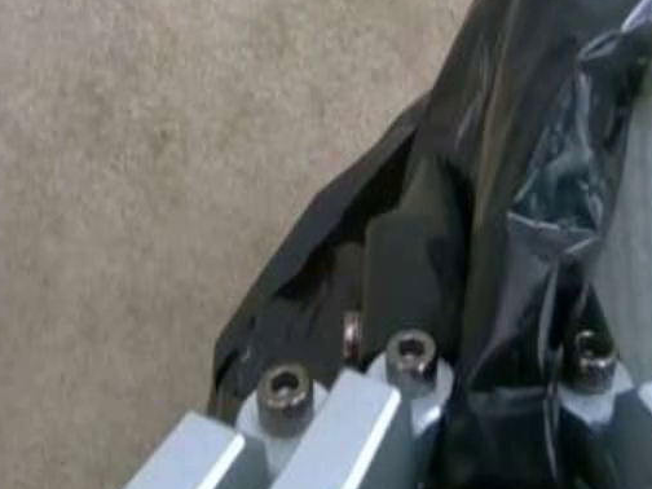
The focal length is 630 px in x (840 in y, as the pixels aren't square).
Q: Give me the direct distance from the point at (260, 26) to the bag at (582, 60).
[A] 34 inches [B] 19 inches [C] 62 inches
A: [B] 19 inches
Q: Find the depth of the bag at (582, 60).
[A] 2 inches [B] 4 inches
A: [B] 4 inches
Q: quick q: the point at (109, 101) farther from cam than the point at (602, 80)?
[A] No [B] Yes
A: [B] Yes
Q: How far away does the point at (74, 308) sit from the point where this was shot?
[A] 11 inches [B] 51 inches [C] 30 inches [D] 18 inches
A: [D] 18 inches
